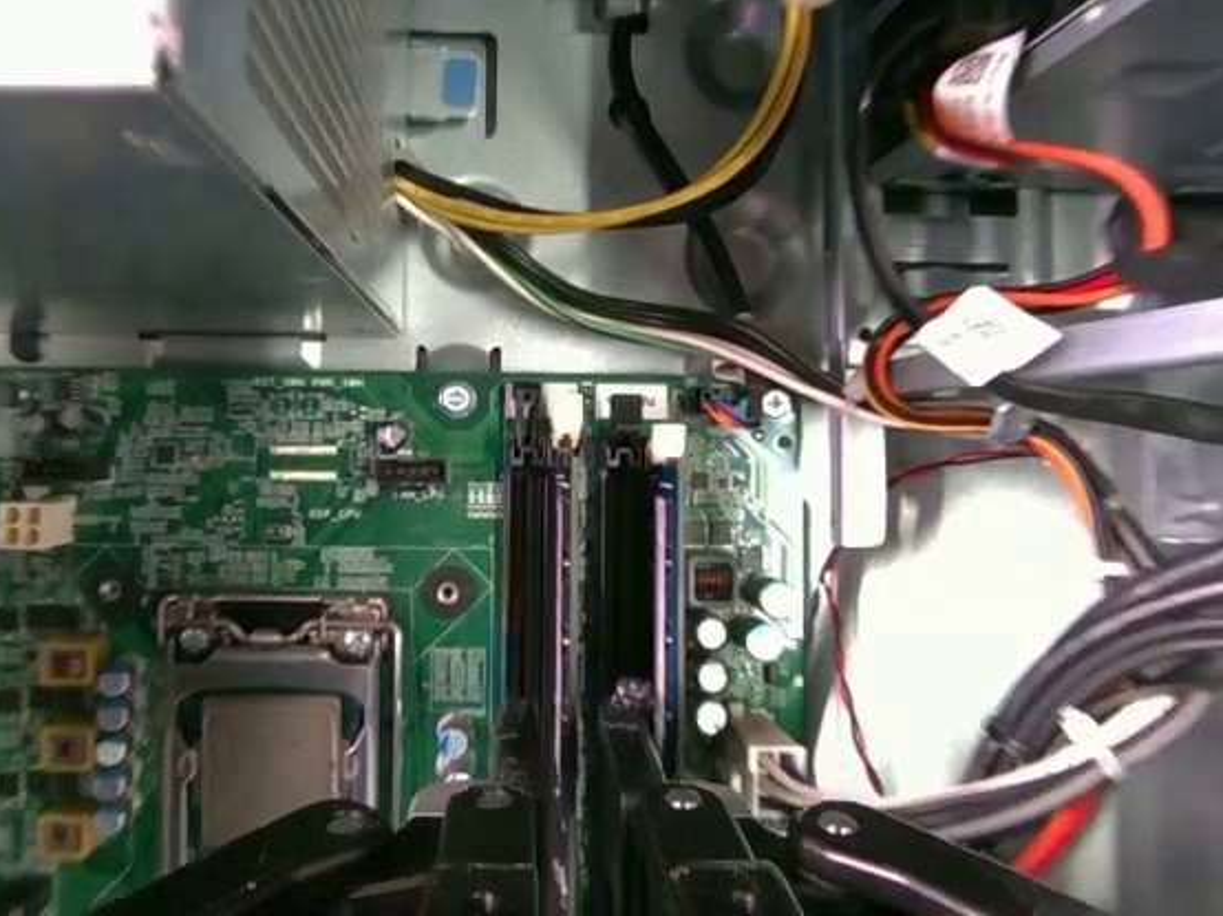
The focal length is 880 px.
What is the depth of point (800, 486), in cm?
20.2
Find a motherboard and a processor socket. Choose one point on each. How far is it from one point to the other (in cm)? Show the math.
Motherboard: at (237, 497), depth ≈ 19.6 cm
Processor socket: at (268, 742), depth ≈ 18.8 cm
Offset across the image ≈ 5.3 cm
Depth offset = 19.6 - 18.8 = 0.8 cm
Total distance = sqrt(offset across the image^2 + depth offset^2) = sqrt(5.3^2 + 0.8^2) = 5.4 cm
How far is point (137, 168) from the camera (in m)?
0.075
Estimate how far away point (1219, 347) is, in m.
0.099
